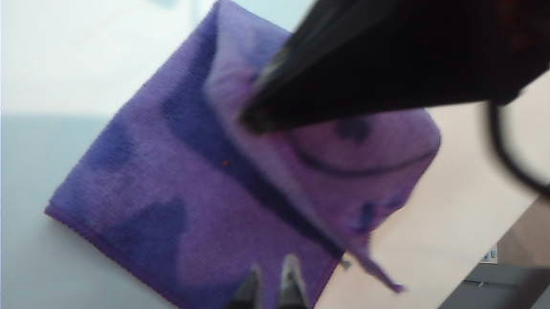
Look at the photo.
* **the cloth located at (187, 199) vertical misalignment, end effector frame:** 7.6cm down.
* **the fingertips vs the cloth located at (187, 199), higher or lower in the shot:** Lower.
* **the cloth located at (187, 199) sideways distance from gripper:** 6.1cm left.
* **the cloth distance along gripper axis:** 12.0cm.
